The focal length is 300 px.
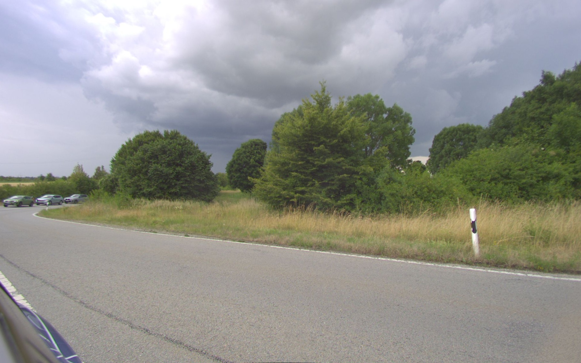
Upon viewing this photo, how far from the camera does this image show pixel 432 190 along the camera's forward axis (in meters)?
15.7

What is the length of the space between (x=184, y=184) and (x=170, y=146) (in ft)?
11.8

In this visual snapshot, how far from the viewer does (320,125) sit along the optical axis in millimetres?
15489

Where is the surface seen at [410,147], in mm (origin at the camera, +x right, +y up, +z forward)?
(8908, 2327, 21633)

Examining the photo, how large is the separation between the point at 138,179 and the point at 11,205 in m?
27.1

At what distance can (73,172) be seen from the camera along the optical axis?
219 ft

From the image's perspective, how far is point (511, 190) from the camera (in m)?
15.4

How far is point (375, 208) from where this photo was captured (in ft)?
45.8

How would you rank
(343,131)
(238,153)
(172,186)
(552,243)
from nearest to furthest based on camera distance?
(552,243) → (343,131) → (172,186) → (238,153)

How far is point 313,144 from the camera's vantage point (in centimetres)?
1736

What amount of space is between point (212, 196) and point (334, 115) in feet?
59.8

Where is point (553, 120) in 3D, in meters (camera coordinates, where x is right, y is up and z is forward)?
(16.11, 3.51, 18.22)

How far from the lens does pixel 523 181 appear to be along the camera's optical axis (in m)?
15.1

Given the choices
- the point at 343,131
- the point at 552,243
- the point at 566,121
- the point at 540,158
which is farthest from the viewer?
the point at 566,121

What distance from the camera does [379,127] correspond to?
66.9ft

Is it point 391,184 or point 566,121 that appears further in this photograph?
point 566,121

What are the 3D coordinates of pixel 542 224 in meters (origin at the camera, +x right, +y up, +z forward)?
(6.69, -1.12, 7.88)

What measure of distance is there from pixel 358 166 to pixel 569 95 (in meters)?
16.6

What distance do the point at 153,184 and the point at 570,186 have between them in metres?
27.8

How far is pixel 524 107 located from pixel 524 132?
196cm

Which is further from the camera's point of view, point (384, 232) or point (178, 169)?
point (178, 169)

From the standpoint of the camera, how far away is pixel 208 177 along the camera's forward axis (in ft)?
97.0
